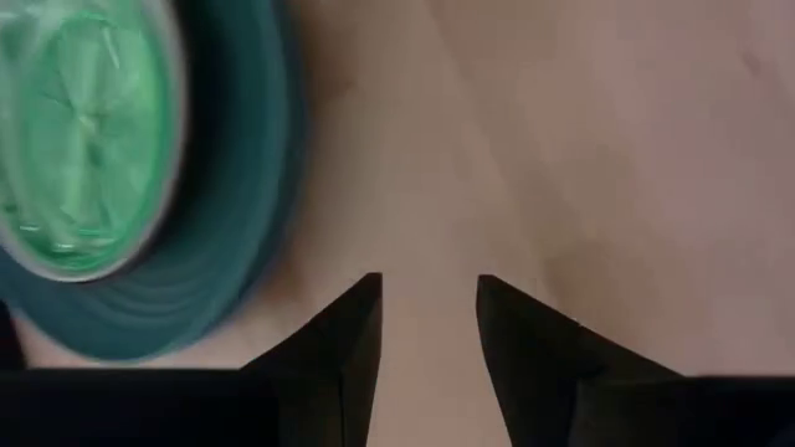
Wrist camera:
Prompt: In the wrist camera's image, what's the vertical gap between the teal plate at pixel column 133, row 316 and the gripper's pointing direction?
[a] up 5.9 centimetres
[b] down 5.9 centimetres
Response: [b] down 5.9 centimetres

Prompt: How deep is the lime plate at pixel column 92, row 75 relative to the fingertips, in the gripper's pointing direction?
[a] 12.0 centimetres
[b] 6.0 centimetres
[c] 3.0 centimetres
Response: [a] 12.0 centimetres

Prompt: Should the TCP slide left or right to align with the teal plate at pixel column 133, row 316?
[a] right
[b] left
Response: [b] left

Prompt: How far must I translate sideways so my jaws align with the lime plate at pixel column 92, row 75?
[a] right 16.7 centimetres
[b] left 16.7 centimetres
Response: [b] left 16.7 centimetres

